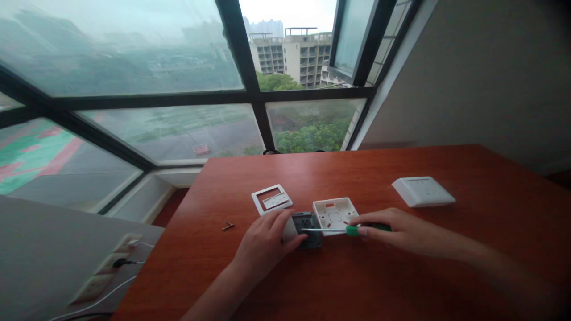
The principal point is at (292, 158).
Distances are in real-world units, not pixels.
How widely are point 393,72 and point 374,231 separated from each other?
2.238ft

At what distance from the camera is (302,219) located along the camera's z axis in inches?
12.11

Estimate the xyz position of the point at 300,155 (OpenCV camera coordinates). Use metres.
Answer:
(0.030, -0.014, 0.525)

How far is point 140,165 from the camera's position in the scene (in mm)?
1010

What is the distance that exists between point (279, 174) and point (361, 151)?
1.075 feet

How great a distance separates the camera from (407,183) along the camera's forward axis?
14.15 inches

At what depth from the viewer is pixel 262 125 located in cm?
74.8

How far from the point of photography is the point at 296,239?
260 mm

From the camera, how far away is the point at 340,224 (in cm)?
31.5

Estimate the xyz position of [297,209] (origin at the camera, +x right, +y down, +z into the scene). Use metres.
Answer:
(0.011, 0.169, 0.346)

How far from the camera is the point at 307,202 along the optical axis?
0.358 m

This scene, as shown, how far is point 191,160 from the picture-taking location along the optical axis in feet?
3.451

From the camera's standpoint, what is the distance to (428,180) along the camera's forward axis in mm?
362

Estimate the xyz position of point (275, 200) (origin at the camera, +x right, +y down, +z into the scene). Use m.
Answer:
(-0.044, 0.146, 0.365)

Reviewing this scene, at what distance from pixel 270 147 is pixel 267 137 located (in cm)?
9.5
